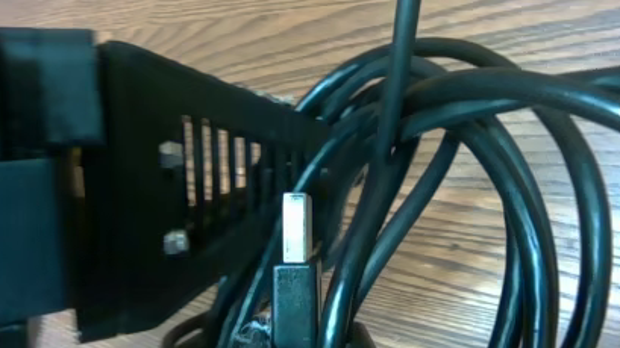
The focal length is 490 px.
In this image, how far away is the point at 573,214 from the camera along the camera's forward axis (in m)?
0.228

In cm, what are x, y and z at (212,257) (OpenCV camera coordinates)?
(-2.4, 2.1, 12.4)

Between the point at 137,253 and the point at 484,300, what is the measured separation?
0.184 m

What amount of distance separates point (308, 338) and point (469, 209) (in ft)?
0.635

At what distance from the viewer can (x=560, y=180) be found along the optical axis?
0.773 feet

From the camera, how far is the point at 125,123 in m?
0.103

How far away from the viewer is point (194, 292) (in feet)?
0.400

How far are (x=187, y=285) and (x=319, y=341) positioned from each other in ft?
0.169

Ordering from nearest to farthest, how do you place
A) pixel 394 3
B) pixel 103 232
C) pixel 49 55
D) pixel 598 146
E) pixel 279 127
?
pixel 49 55 → pixel 103 232 → pixel 279 127 → pixel 598 146 → pixel 394 3

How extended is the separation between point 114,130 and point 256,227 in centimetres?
4.7

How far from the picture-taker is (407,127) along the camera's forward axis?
0.096 m

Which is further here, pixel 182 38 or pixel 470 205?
pixel 182 38

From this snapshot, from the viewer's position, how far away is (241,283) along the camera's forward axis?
139mm

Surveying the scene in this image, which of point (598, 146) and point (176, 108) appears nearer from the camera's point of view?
point (176, 108)

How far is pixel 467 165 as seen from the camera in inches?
10.27

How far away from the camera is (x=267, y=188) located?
135 mm

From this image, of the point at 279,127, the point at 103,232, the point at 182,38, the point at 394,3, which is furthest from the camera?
the point at 182,38

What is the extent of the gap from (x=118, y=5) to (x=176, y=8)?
0.086 m

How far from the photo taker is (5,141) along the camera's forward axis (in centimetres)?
7.7

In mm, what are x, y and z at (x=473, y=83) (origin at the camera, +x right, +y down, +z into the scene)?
(28, -15, 82)

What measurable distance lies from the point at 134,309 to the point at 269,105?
0.059m

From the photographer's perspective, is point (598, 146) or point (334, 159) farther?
point (598, 146)

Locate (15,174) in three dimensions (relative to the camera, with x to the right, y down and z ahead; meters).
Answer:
(-0.046, 0.000, 0.078)
